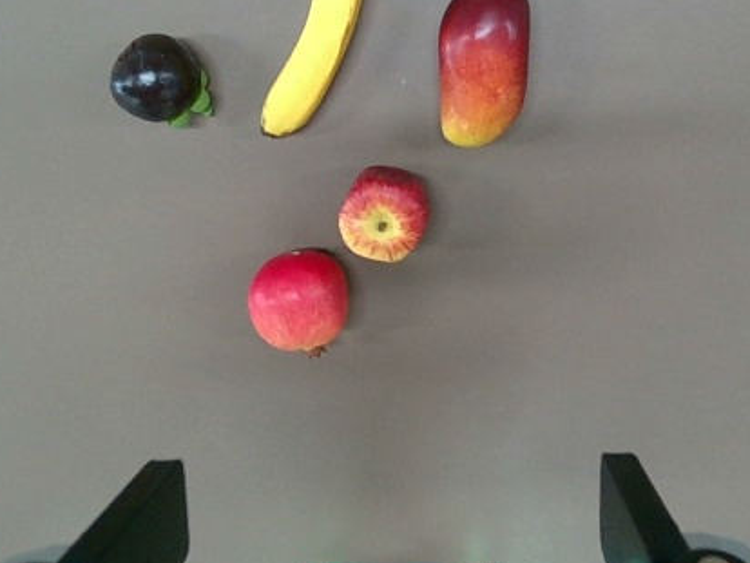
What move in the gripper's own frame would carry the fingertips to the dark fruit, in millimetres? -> Left by 191 millimetres, up by 123 millimetres, forward by 339 millimetres.
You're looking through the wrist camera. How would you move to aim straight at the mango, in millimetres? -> Right by 38 millimetres, up by 134 millimetres.
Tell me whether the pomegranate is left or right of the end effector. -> Left.
